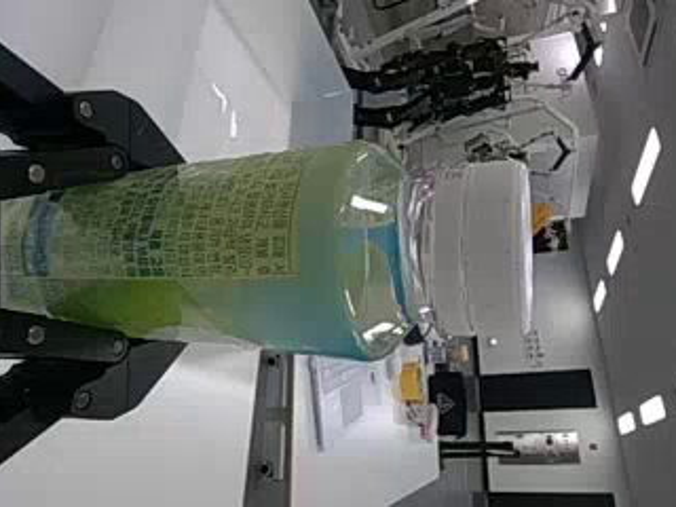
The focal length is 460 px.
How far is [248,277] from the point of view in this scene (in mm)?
105

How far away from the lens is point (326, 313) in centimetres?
10.2

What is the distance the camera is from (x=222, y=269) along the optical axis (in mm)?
107

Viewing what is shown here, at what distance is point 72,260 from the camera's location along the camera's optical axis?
126 mm

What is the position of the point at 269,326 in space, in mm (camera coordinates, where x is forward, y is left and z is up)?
(111, 16, -17)

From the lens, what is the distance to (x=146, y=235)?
0.114 meters

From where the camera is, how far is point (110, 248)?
4.68 inches

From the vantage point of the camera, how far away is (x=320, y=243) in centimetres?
9.7

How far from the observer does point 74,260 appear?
0.411 feet

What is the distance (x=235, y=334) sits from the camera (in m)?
0.119

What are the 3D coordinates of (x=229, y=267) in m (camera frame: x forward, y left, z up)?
(0.107, 0.024, -0.003)

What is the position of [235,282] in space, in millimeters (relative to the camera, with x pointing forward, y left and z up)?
(107, 23, -6)
